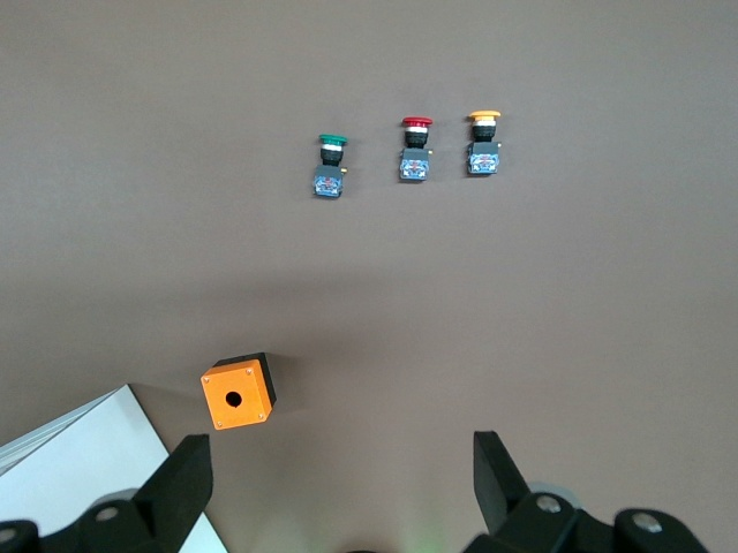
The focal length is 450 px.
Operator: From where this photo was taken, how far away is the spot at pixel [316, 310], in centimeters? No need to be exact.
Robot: Around 63 centimeters.
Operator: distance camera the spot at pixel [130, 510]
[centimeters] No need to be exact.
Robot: 11 centimeters, roughly.
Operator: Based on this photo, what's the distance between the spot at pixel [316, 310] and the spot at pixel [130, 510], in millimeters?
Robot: ~525 millimeters
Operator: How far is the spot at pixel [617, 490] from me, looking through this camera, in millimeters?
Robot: 668 millimeters or so.
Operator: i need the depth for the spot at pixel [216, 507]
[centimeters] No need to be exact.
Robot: Close to 69 centimeters.
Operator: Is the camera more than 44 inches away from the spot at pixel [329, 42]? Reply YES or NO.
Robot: NO
